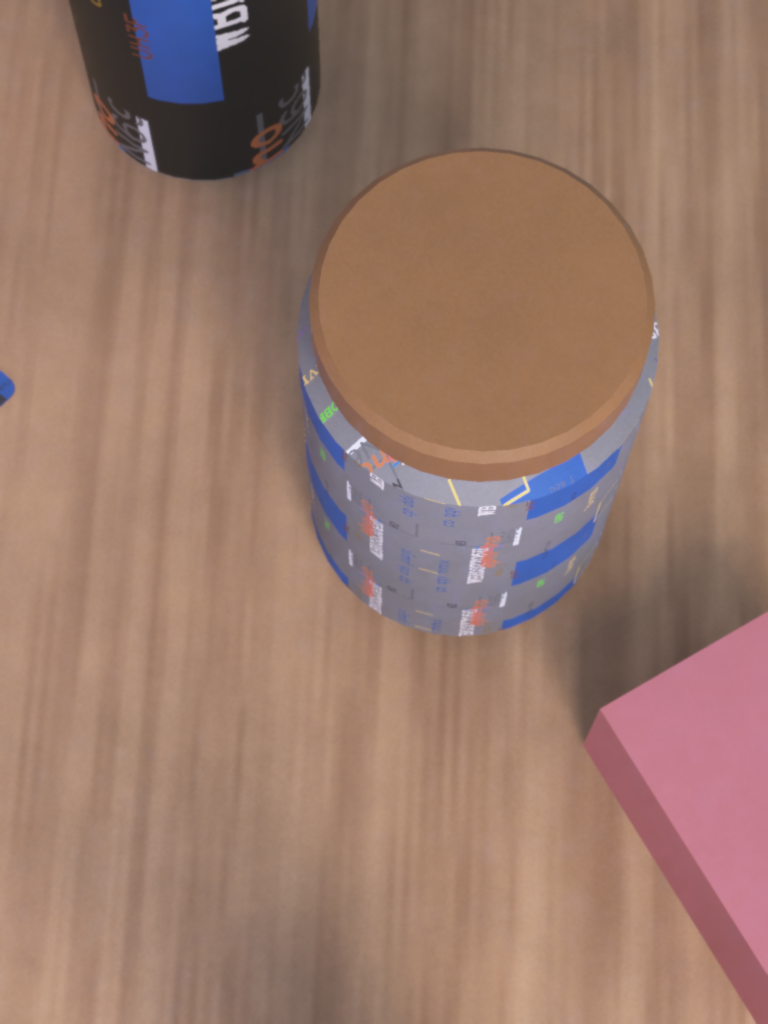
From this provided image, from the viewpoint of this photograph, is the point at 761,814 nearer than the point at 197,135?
Yes

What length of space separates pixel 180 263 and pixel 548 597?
14.5cm

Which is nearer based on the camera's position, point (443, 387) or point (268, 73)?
point (443, 387)

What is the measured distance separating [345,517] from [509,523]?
0.167ft

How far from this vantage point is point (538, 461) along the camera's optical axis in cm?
42.3

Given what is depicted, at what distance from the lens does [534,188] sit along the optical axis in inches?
17.21

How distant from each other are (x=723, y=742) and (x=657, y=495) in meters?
0.088

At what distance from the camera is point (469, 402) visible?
0.421m

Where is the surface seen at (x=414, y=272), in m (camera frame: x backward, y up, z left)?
(-0.431, 0.051, -0.006)

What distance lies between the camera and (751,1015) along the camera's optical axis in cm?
50.8

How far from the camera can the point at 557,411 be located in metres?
0.421

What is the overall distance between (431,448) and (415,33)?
221 mm

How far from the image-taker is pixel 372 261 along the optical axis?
1.415 feet

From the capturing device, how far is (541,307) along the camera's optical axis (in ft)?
1.405

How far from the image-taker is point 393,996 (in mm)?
509

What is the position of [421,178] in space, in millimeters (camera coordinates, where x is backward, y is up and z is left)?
(-438, 72, -8)
